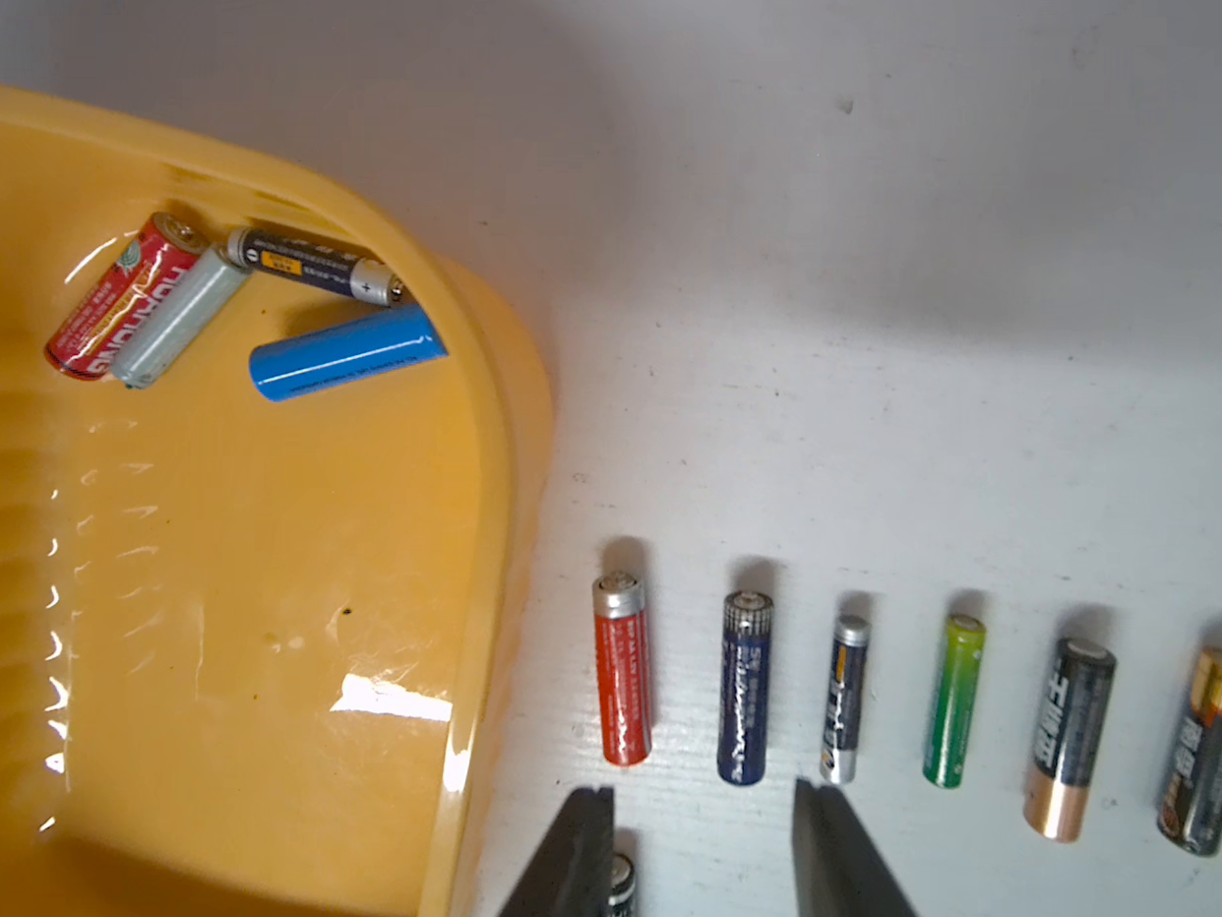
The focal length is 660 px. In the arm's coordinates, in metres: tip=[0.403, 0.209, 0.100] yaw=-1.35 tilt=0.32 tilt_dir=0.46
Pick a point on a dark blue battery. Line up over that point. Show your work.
Dark blue battery: at (750, 610)
Going straight down, the gripper lands at: (720, 604)
Offset right in the picture ≈ 0.008 m
Offset up in the picture ≈ -0.001 m
Picture right, in the arm's axes = (cos(yaw), sin(yaw)) = (cos(-1.35), sin(-1.35)) = (0.219, -0.976)
Picture up, in the arm's axes = (-sin(yaw), cos(yaw)) = (0.976, 0.219)
Move = offset right × picture right + offset up × picture up = 0.008 × (0.219, -0.976) + (-0.001) × (0.976, 0.219) = (0.001, -0.008) m
New position = tip + move = (0.403, 0.209) + (0.001, -0.008) = (0.404, 0.201) m
Length of the move = √(0.001² + (-0.008)²) = 0.008 m
Lined up before the move (within 0.02 m)? 0.008 < 0.02, so yes
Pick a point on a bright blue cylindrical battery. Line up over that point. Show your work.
Bright blue cylindrical battery: at (350, 352)
Going straight down, the gripper lands at: (720, 604)
Offset right in the picture ≈ -0.092 m
Offset up in the picture ≈ 0.060 m
Picture right, in the arm's axes = (cos(yaw), sin(yaw)) = (cos(-1.35), sin(-1.35)) = (0.219, -0.976)
Picture up, in the arm's axes = (-sin(yaw), cos(yaw)) = (0.976, 0.219)
Move = offset right × picture right + offset up × picture up = -0.092 × (0.219, -0.976) + 0.060 × (0.976, 0.219) = (0.038, 0.103) m
New position = tip + move = (0.403, 0.209) + (0.038, 0.103) = (0.441, 0.312) m
Length of the move = √(0.038² + 0.103²) = 0.110 m
Lined up before the move (within 0.02 m)? 0.110 ≥ 0.02, so no
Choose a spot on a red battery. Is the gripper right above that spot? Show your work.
Red battery: at (166, 245)
Going straight down, the gripper lands at: (720, 604)
Offset right in the picture ≈ -0.138 m
Offset up in the picture ≈ 0.084 m
Picture right, in the arm's axes = (cos(yaw), sin(yaw)) = (cos(-1.35), sin(-1.35)) = (0.219, -0.976)
Picture up, in the arm's axes = (-sin(yaw), cos(yaw)) = (0.976, 0.219)
Move = offset right × picture right + offset up × picture up = -0.138 × (0.219, -0.976) + 0.084 × (0.976, 0.219) = (0.052, 0.153) m
New position = tip + move = (0.403, 0.209) + (0.052, 0.153) = (0.455, 0.362) m
Length of the move = √(0.052² + 0.153²) = 0.162 m
Lined up (within 0.02 m)? 0.162 ≥ 0.02, so no
